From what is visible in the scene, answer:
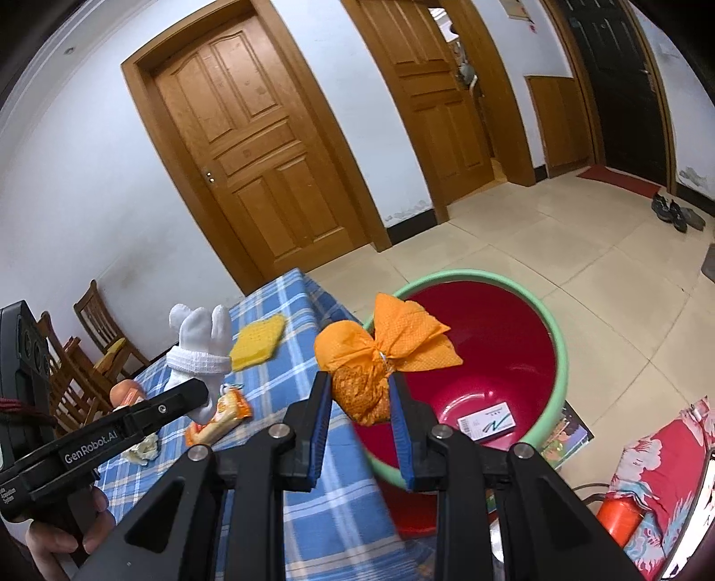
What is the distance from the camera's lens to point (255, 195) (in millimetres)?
1561

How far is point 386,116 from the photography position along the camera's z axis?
1.272 m

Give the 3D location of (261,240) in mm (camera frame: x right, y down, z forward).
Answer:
(-649, -476, 1724)

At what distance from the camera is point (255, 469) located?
0.196 ft

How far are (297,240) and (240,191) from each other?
0.519m

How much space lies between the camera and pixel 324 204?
1.687 meters

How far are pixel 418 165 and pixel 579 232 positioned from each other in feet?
3.321

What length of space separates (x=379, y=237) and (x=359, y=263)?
0.667 ft

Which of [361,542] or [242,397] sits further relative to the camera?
[242,397]

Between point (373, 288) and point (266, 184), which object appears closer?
point (373, 288)

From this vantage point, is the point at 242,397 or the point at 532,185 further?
the point at 532,185

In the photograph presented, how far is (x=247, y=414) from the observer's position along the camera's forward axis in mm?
252

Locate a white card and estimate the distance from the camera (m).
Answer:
[486, 420], 0.384 m

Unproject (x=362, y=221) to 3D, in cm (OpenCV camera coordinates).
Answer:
(2.8, -57.9, 170.1)

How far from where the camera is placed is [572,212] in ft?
3.958

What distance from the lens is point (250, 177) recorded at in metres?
1.492

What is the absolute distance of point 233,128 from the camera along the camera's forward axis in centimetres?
129.3

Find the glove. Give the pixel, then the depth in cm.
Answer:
[196,352], 15.9 cm

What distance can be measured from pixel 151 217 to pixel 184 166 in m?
0.365
